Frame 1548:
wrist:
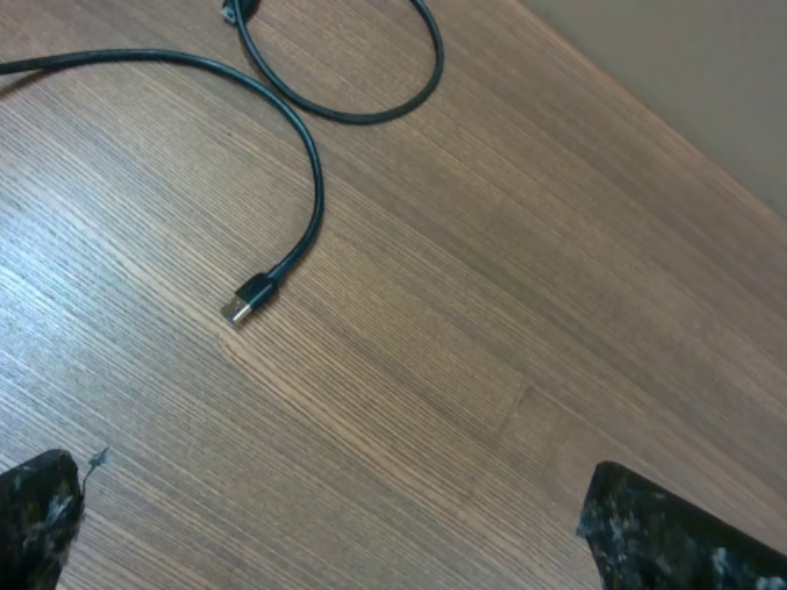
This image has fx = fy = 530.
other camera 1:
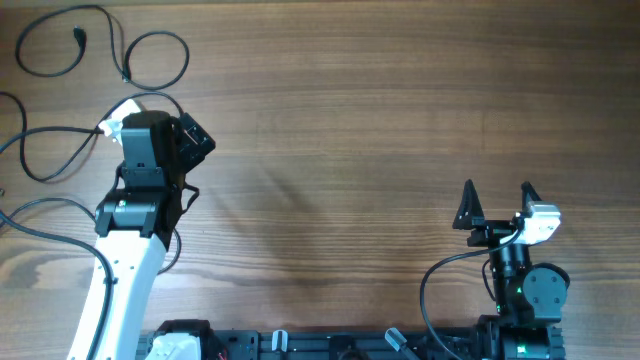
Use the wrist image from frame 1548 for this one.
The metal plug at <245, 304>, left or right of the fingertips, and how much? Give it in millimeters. left: 51
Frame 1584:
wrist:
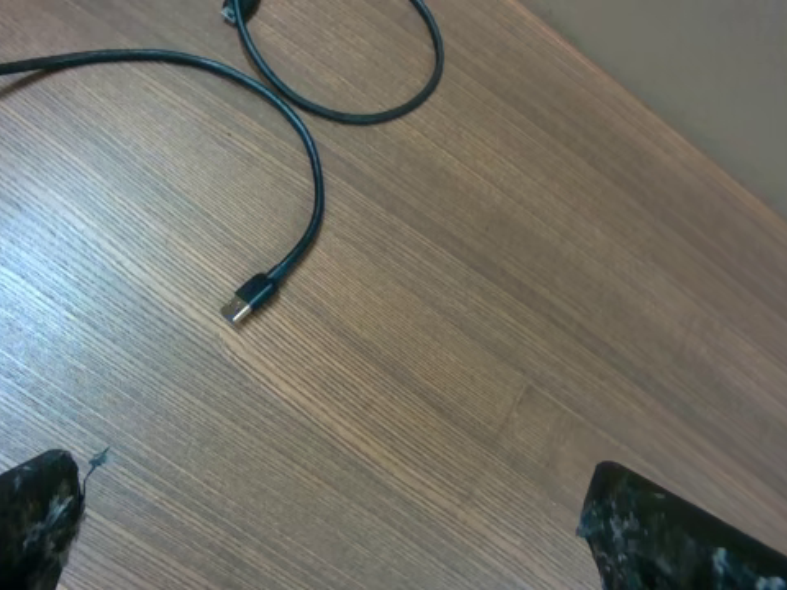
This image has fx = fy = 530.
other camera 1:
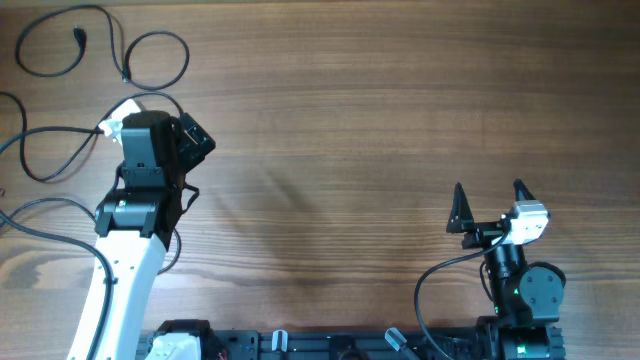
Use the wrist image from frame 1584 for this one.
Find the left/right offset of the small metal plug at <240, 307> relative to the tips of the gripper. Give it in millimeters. left: 53
